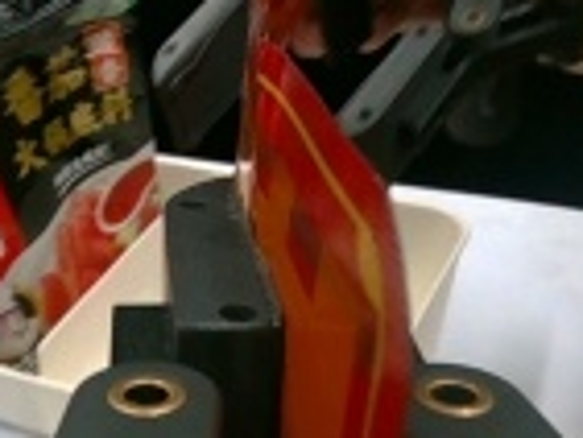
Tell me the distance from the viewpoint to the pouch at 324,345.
Along the camera's viewing axis, the pouch at 324,345 is 7.6 cm out.
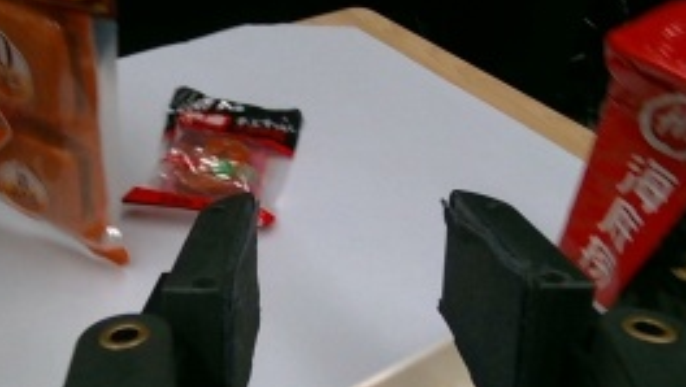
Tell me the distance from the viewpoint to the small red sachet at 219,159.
Along the camera's viewing axis, the small red sachet at 219,159 is 41.7 cm out.
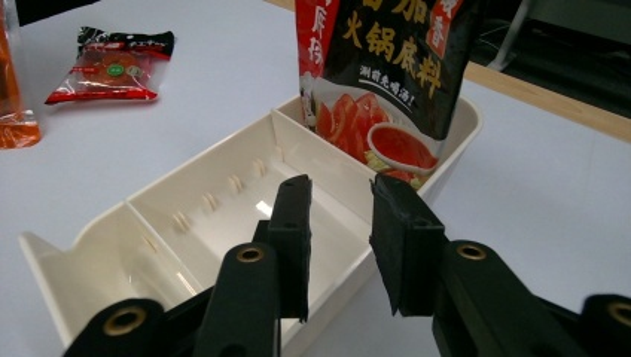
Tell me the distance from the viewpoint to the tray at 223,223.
Along the camera's viewing axis, the tray at 223,223 is 25.0 cm out.
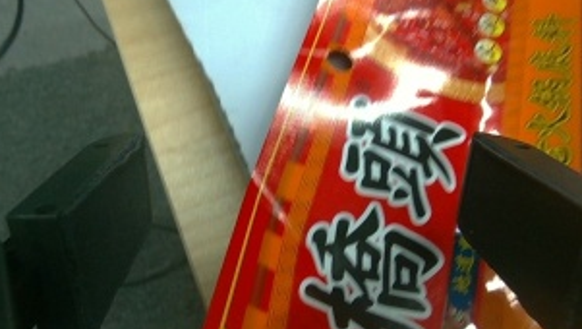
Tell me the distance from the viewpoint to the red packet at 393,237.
Along the camera's viewing axis, the red packet at 393,237 is 10.4 cm out.
